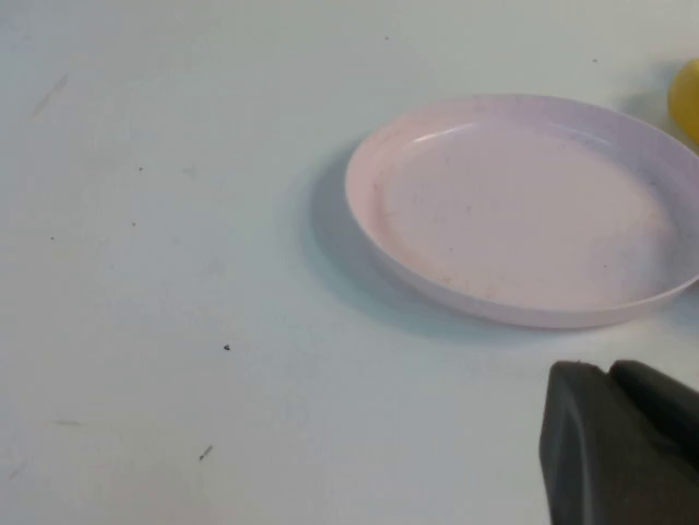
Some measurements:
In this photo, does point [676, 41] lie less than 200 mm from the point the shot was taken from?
no
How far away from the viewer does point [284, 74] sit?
471 mm
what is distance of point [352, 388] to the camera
263 mm
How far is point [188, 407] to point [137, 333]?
49 mm
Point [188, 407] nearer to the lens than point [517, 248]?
yes
